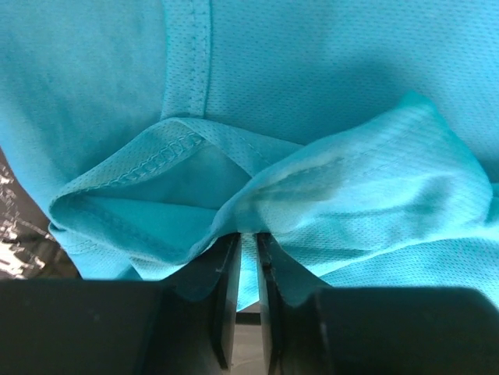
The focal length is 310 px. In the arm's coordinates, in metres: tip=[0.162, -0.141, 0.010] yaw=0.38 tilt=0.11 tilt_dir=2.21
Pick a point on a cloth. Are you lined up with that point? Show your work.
Cloth: at (172, 125)
Going straight down, the gripper lands at: (246, 229)
Offset right in the picture ~ -0.028 m
Offset up in the picture ~ 0.056 m
Picture right, in the arm's axes = (cos(yaw), sin(yaw)) = (cos(0.38), sin(0.38)) = (0.929, 0.371)
Picture up, in the arm's axes = (-sin(yaw), cos(yaw)) = (-0.371, 0.929)
Move = offset right * picture right + offset up * picture up = -0.028 * (0.929, 0.371) + 0.056 * (-0.371, 0.929) = (-0.047, 0.042) m
Target = tip + move = (0.162, -0.141) + (-0.047, 0.042) = (0.115, -0.099) m
Distance to move = sqrt((-0.047)**2 + 0.042**2) = 0.063 m
Lined up (within 0.02 m)? 0.063 >= 0.02, so no
